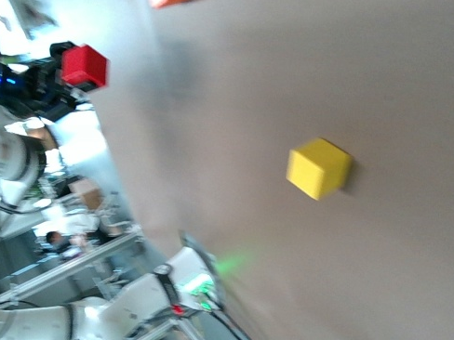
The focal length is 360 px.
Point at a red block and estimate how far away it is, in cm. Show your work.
Pixel: (84, 63)
Edges: (63, 64), (106, 66)
Size in the image = sqrt((106 - 63)**2 + (66 - 64)**2) = 43 px
Real size ~ 6.6 cm
Distance = focal length * real size / size in the image = 360 * 6.6 / 43 = 55.3 cm
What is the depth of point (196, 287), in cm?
105.0
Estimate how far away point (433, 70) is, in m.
0.314
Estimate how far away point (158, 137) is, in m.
0.934
